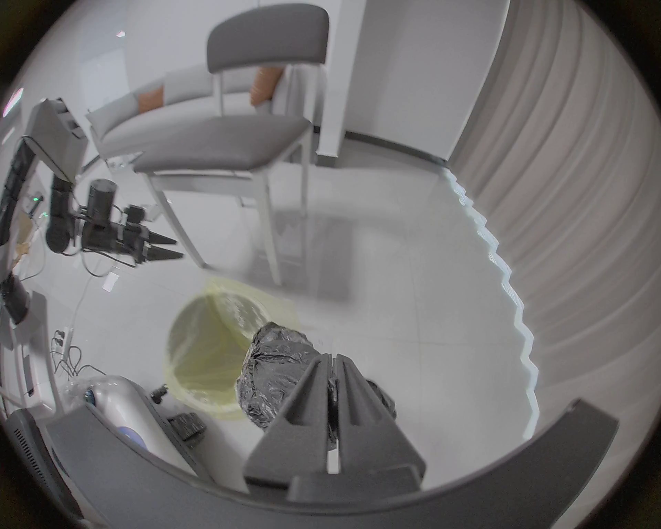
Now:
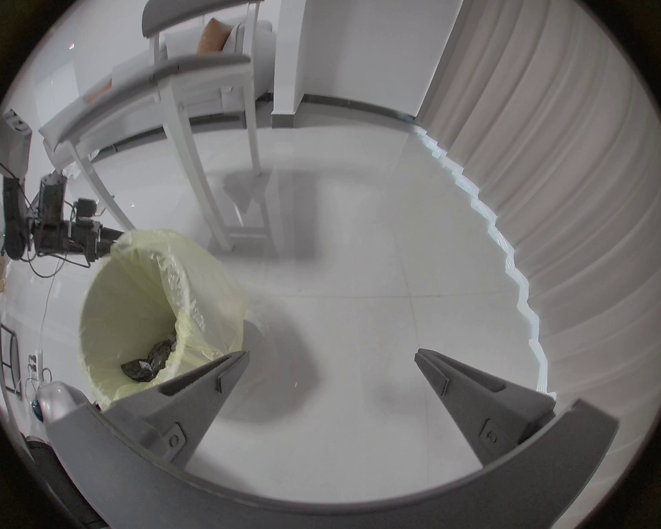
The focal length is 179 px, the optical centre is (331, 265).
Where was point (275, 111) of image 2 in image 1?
[320, 151]
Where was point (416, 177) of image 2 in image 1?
[441, 228]
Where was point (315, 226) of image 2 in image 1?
[350, 272]
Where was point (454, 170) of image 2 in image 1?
[478, 219]
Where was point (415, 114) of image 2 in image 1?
[447, 157]
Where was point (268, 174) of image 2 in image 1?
[311, 216]
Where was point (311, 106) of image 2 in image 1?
[351, 142]
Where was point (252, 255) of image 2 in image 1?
[297, 291]
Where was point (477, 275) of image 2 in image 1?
[482, 326]
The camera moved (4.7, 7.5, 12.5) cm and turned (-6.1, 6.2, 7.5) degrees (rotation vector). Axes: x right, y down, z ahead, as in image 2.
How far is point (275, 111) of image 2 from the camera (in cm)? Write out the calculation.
In image 1: (320, 151)
Lens distortion: too large to triangulate
Estimated depth ≈ 82.4 cm
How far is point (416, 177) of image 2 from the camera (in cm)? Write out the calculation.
In image 1: (441, 228)
Lens distortion: too large to triangulate
Estimated depth ≈ 83.7 cm
